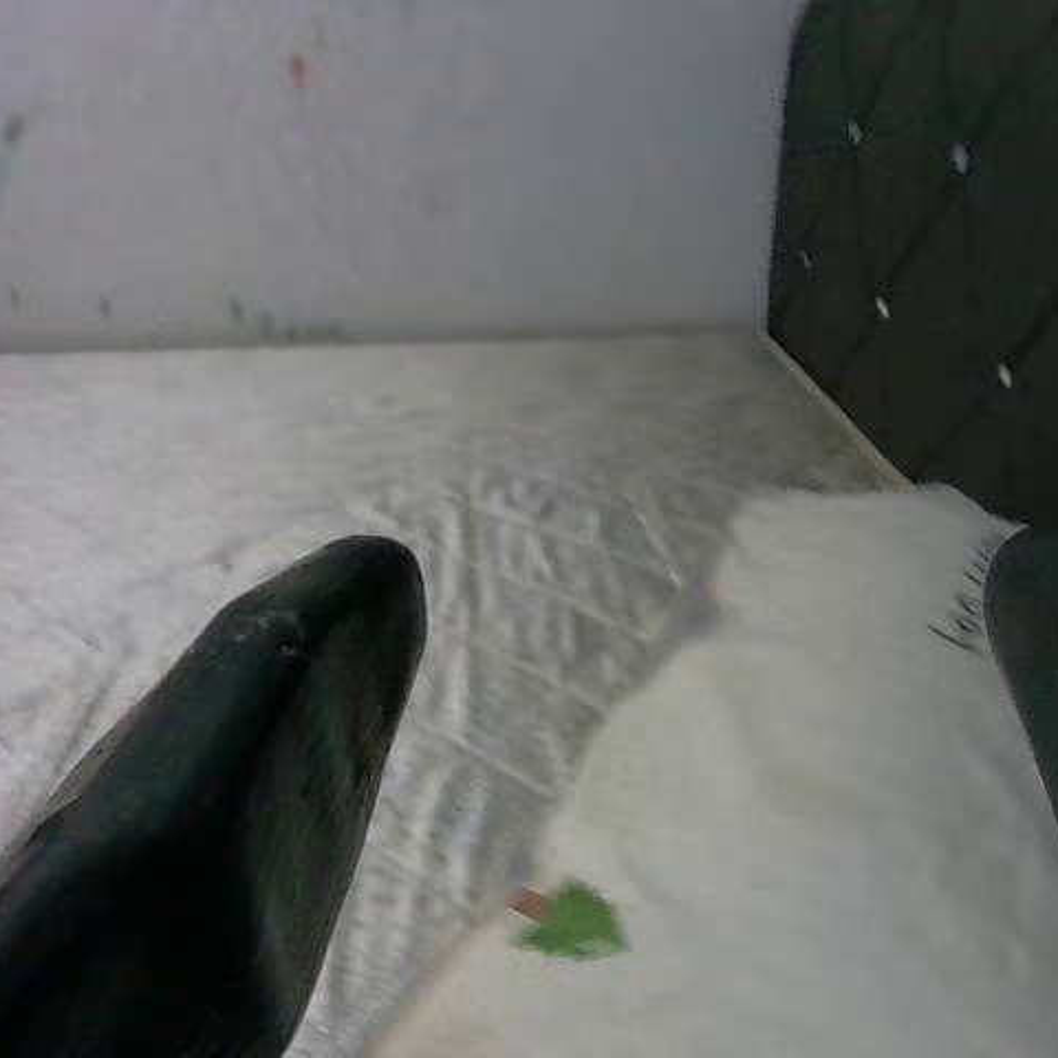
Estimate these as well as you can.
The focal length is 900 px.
Prompt: Before the grasp: does the small green scrap seen at (578, 920) fit within a 1 inch grip aperture? Return a boolean.
Response: false

Prompt: How far away does the small green scrap seen at (578, 920) sit from the point where this was shot?
Response: Roughly 14.7 inches from the viewpoint.

